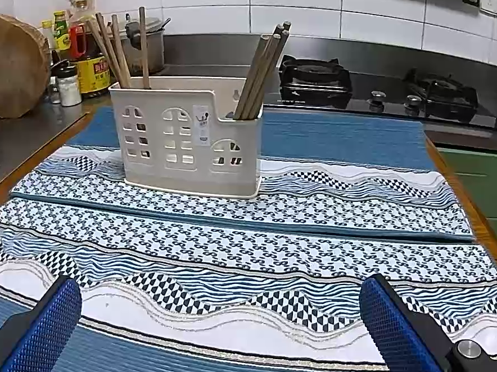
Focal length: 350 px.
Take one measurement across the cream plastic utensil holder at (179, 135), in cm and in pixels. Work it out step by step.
Physical size ≈ 15.5 cm
Edge pixels: (183, 192), (186, 77)
Size in pixels = sqrt((186 - 183)^2 + (192 - 77)^2) = 115 px
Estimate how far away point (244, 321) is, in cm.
29.0
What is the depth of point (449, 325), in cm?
25.5
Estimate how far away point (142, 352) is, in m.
0.264
